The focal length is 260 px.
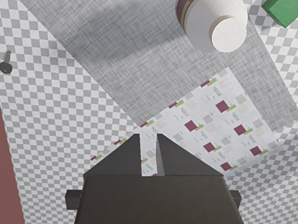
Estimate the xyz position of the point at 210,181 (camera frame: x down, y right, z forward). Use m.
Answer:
(0.031, 0.027, 0.115)

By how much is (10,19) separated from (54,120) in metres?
0.173

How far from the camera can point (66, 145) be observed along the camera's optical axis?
0.469 meters

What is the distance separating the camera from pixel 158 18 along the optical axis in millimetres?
358

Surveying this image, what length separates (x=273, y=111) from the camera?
446 millimetres

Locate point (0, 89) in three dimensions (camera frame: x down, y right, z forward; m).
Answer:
(-0.036, -0.242, 0.404)

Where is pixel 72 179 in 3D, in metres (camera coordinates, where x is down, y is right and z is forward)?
(0.138, -0.157, 0.515)

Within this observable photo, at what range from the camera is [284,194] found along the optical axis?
1.829ft

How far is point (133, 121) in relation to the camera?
44.6 centimetres

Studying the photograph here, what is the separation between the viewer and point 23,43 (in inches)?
14.45

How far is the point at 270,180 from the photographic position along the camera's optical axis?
1.747 ft

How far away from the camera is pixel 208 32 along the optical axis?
24.7cm

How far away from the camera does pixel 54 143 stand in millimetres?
465

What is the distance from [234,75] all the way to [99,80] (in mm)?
211

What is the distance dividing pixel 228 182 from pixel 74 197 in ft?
1.531
